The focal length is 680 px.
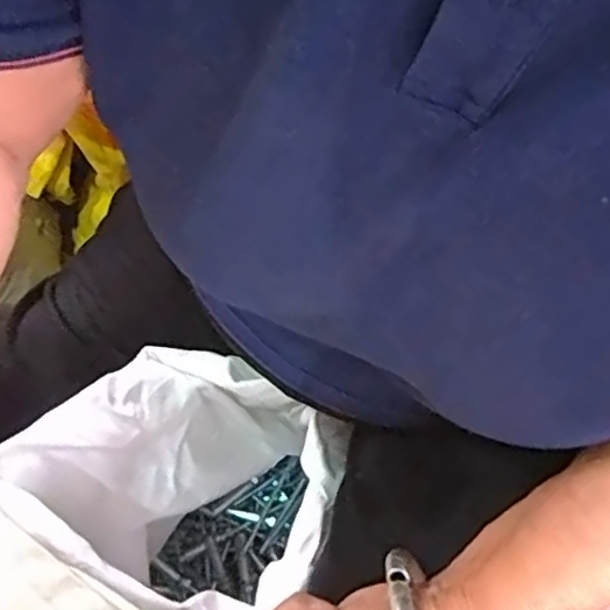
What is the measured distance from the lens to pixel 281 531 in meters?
0.72

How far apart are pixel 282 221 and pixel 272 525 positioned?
52.1 centimetres

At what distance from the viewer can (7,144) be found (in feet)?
0.97

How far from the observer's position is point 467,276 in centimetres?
25.3

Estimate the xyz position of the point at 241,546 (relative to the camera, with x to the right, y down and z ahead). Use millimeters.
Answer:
(-67, 254, 727)

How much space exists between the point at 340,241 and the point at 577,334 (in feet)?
0.32

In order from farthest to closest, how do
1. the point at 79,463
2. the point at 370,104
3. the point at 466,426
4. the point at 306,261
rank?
1. the point at 79,463
2. the point at 466,426
3. the point at 306,261
4. the point at 370,104

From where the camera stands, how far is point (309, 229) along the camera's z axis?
0.27 metres

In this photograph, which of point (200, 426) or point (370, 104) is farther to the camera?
point (200, 426)

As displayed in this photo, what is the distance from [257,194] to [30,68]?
0.11m

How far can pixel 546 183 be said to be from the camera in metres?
0.22

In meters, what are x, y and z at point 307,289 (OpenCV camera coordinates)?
(0.001, -0.007, 0.299)

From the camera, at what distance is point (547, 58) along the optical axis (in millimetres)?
189

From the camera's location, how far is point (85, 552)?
0.46 meters

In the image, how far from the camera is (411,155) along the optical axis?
0.23 m

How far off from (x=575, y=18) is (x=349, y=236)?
11.4 centimetres

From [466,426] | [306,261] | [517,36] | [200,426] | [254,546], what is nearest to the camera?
[517,36]

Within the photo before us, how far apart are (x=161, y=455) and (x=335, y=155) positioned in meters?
0.38

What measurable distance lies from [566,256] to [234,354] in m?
0.36

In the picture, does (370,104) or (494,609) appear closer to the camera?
(370,104)

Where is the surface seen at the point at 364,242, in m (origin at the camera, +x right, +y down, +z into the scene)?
(0.023, -0.024, 0.261)

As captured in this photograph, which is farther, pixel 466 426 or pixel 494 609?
pixel 466 426

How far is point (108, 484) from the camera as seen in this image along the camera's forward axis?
508 mm
